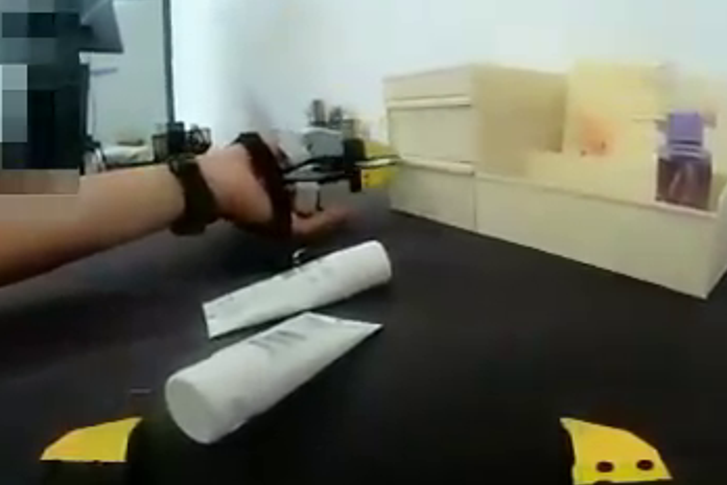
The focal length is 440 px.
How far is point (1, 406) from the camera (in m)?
0.15
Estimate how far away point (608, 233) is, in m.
0.27
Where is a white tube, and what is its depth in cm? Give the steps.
Location: (331, 279)
Opposite edges: (207, 320), (389, 259)
Size in the image = sqrt((389 - 207)^2 + (320 - 259)^2) = 192 px
True size ≈ 11.5 cm
Distance = focal length * true size / size in the image = 440 * 11.5 / 192 = 26.4 cm
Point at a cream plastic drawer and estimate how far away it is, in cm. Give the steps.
Location: (429, 130)
Opposite edges: (432, 101), (432, 159)
Size in the image = 159 - 101 = 58 px
True size ≈ 5.6 cm
Distance = focal length * true size / size in the image = 440 * 5.6 / 58 = 42.5 cm
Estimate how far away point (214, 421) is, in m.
0.14
